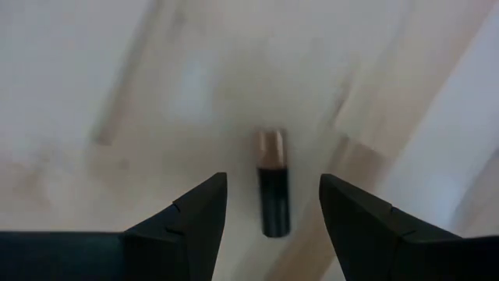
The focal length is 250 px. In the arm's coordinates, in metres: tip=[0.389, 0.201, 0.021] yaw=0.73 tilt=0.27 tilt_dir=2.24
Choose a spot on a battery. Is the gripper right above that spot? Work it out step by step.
Battery: pixel (274, 187)
Where the gripper would land: (272, 180)
Offset right in the picture: about 0.001 m
Offset up in the picture: about -0.003 m
Picture right, in the arm's axes = (cos(yaw), sin(yaw)) = (cos(0.73), sin(0.73)) = (0.745, 0.667)
Picture up, in the arm's axes = (-sin(yaw), cos(yaw)) = (-0.667, 0.745)
Move = offset right * picture right + offset up * picture up = 0.001 * (0.745, 0.667) + (-0.003) * (-0.667, 0.745) = (0.003, -0.002) m
New position = tip + move = (0.389, 0.201) + (0.003, -0.002) = (0.392, 0.199) m
Distance to move = sqrt(0.003^2 + (-0.002)^2) = 0.004 m
Lined up (within 0.02 m)? 0.004 < 0.02, so yes
